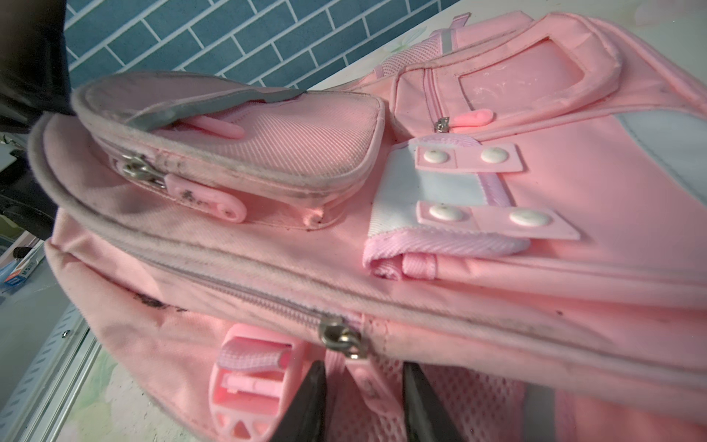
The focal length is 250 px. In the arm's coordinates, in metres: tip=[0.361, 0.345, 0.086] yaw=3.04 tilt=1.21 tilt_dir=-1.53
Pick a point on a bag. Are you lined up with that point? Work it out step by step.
Bag: pixel (497, 169)
Spot straight below the gripper: (357, 373)
Offset right in the picture ≈ 0.080 m
Offset up in the picture ≈ 0.090 m
Picture right, in the arm's axes = (cos(yaw), sin(yaw)) = (cos(3.04), sin(3.04)) = (-0.995, 0.101)
Picture up, in the arm's axes = (-sin(yaw), cos(yaw)) = (-0.101, -0.995)
Move = offset right × picture right + offset up × picture up = 0.080 × (-0.995, 0.101) + 0.090 × (-0.101, -0.995) = (-0.089, -0.081) m
Target = tip + move = (0.361, 0.345) + (-0.089, -0.081) = (0.272, 0.264) m
Length of the move = √((-0.089)² + (-0.081)²) = 0.120 m
Lined up (within 0.02 m)? 0.120 ≥ 0.02, so no
